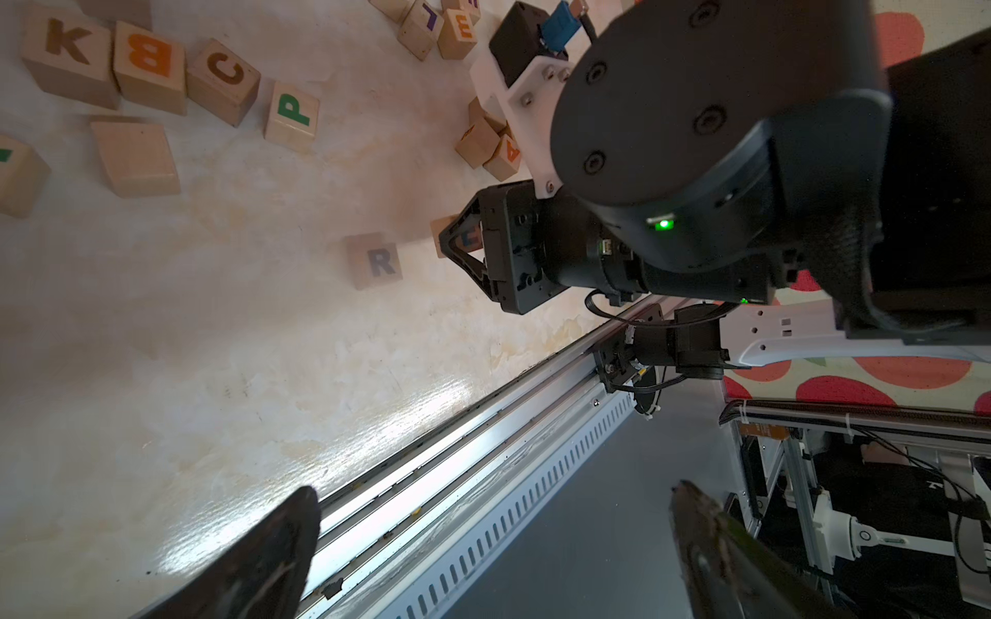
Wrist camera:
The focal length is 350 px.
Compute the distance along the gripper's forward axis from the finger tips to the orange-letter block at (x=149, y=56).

177 millimeters

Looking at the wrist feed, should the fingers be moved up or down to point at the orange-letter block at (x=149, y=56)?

up

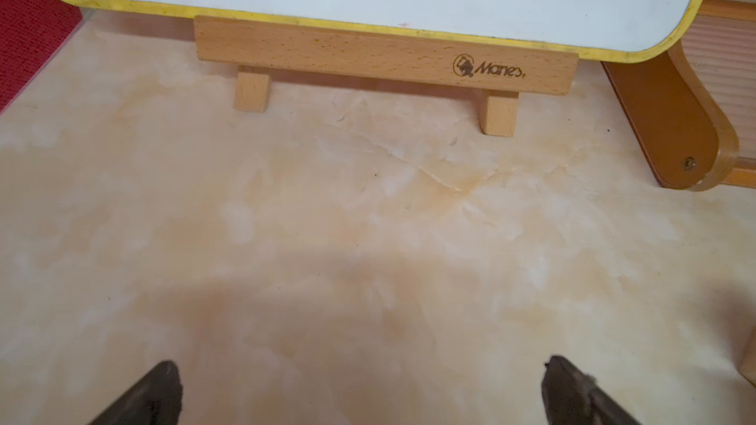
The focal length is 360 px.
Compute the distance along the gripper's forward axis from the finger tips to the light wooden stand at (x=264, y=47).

124 millimeters

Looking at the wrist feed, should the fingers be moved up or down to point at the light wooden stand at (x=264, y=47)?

up

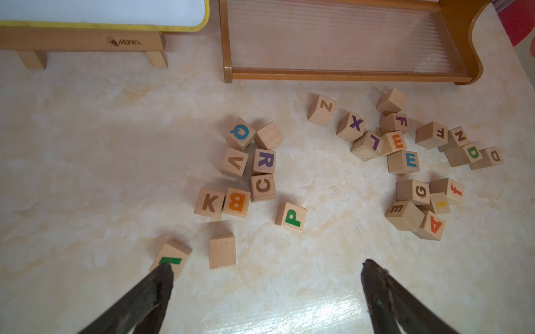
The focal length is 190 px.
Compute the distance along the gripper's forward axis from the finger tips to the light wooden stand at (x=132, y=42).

210 millimeters

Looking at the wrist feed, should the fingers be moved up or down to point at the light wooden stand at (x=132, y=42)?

up

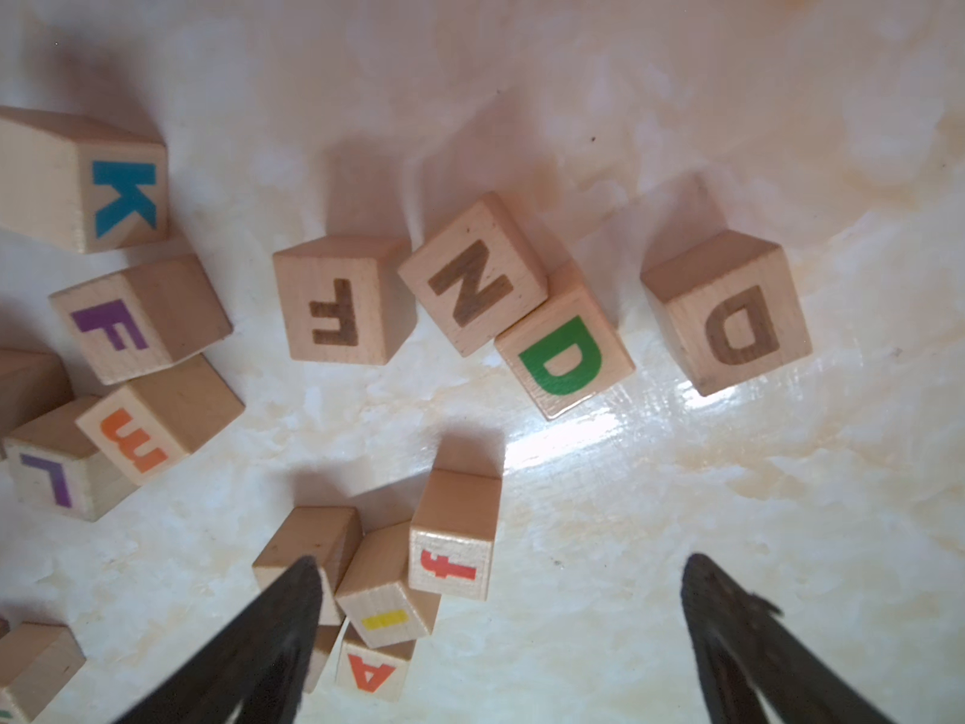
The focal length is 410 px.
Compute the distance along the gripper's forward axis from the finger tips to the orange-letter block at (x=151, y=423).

46 millimeters

